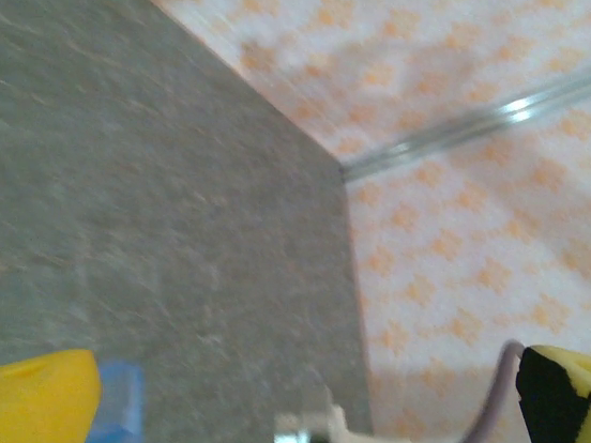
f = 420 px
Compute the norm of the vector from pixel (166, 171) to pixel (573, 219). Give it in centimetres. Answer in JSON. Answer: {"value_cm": 59.6}
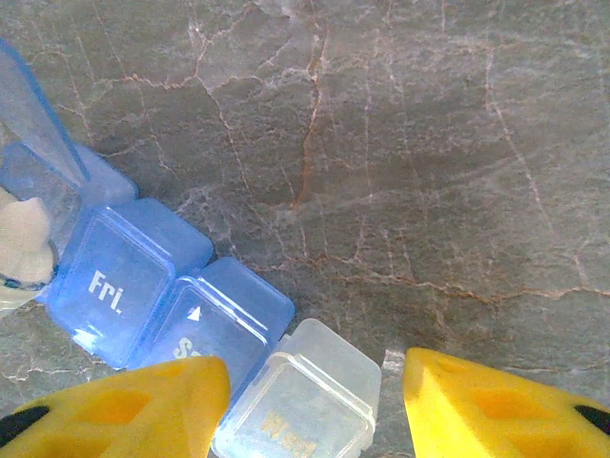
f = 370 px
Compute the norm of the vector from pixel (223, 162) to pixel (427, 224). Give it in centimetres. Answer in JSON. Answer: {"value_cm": 5.6}
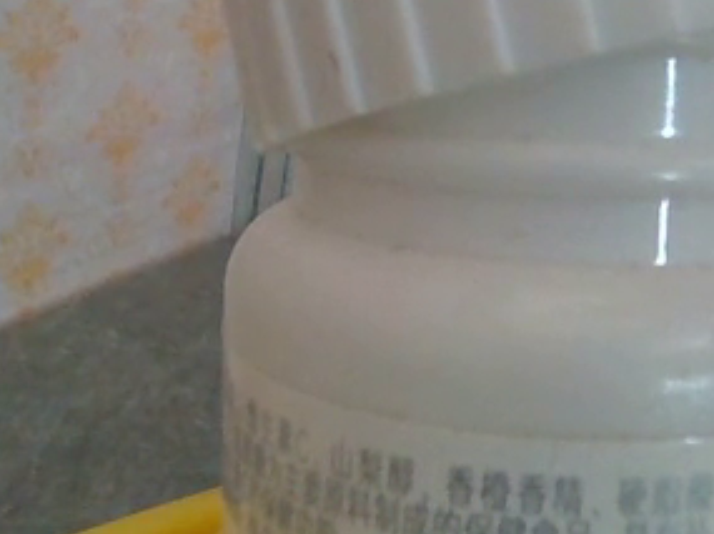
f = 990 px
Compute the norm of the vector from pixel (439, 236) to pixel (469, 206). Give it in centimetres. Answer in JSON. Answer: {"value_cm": 0.3}
